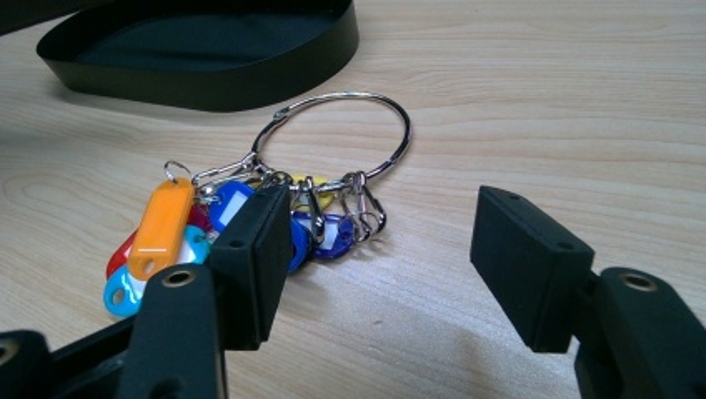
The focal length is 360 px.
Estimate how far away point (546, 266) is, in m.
0.070
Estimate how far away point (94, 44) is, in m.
0.364
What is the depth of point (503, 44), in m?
0.239
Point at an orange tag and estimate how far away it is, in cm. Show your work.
Pixel: (160, 230)
Edges: (144, 280), (180, 178)
Apparent span = sqrt((180 - 144)^2 + (280 - 178)^2) = 108 px
Physical span: about 4.6 cm
Distance from the camera = focal length * physical span / apparent span = 360 * 4.6 / 108 = 15.3 cm
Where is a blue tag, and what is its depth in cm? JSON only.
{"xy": [338, 238], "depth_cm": 14.8}
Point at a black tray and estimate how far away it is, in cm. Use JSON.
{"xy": [223, 55], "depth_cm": 29.7}
